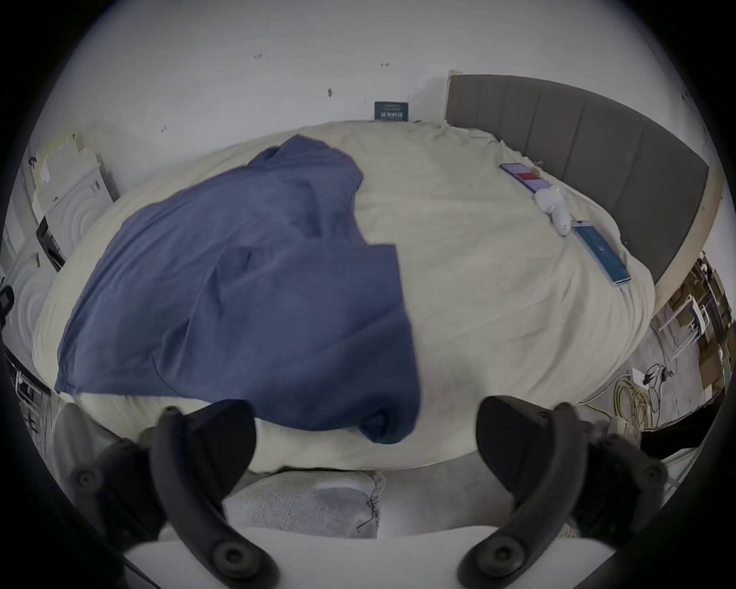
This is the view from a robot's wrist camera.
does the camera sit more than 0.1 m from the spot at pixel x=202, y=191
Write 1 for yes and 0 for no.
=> 1
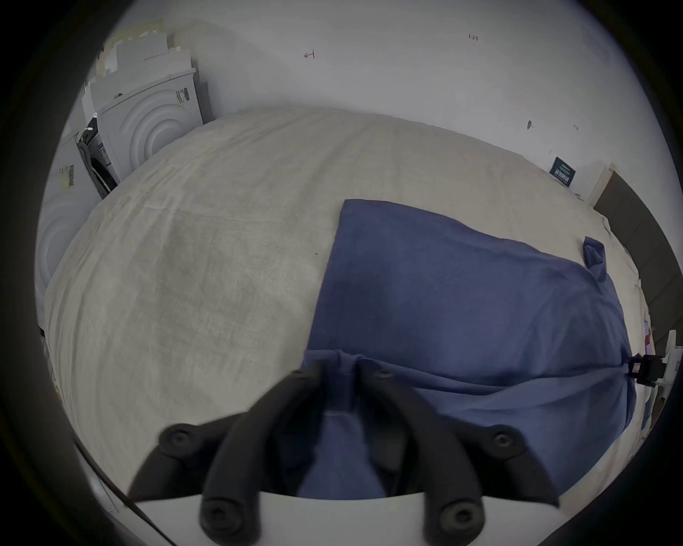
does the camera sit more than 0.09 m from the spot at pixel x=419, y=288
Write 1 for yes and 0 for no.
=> 1
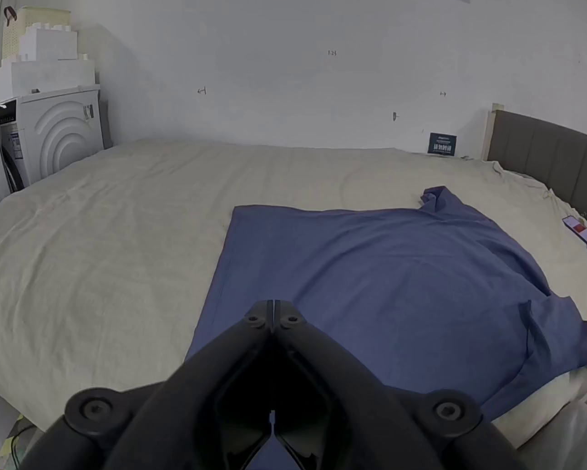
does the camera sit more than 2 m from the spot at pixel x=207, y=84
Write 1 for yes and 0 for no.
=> 0
